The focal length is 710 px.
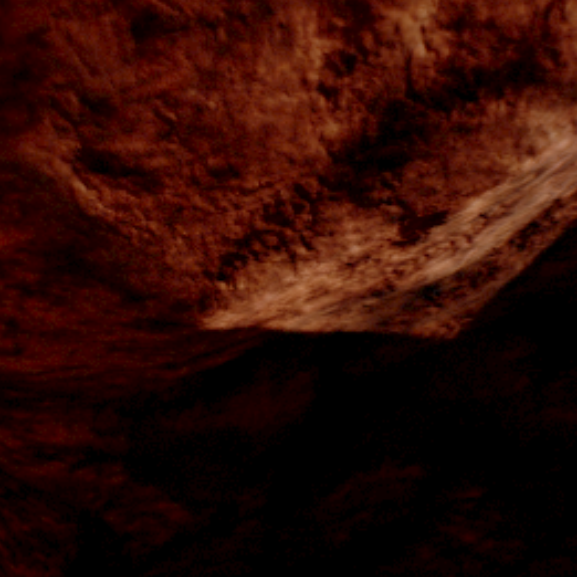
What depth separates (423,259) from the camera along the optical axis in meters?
3.27

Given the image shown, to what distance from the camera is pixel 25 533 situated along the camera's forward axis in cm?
451

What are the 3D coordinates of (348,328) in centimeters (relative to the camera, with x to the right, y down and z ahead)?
(28, 20, 381)

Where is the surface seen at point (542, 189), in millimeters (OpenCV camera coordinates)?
(1002, -415, 3045)

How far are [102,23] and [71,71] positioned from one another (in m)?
0.18

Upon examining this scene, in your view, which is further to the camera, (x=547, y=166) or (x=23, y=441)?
(x=23, y=441)

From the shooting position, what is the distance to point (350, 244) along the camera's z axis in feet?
9.16

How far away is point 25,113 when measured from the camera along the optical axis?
81.3 inches

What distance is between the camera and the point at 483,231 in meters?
3.22

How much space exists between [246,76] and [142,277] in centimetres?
92

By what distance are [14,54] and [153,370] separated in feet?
6.09

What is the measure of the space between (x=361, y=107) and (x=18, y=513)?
11.6ft

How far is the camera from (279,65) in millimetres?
2110

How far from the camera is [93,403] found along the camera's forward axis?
375 cm

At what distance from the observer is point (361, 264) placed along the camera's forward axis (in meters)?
3.04

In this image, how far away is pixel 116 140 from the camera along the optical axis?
7.13ft

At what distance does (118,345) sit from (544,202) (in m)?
1.95

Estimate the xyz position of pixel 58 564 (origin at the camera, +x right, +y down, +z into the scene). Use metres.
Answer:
(-1.54, 1.81, 4.62)

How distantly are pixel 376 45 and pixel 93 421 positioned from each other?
2622 mm
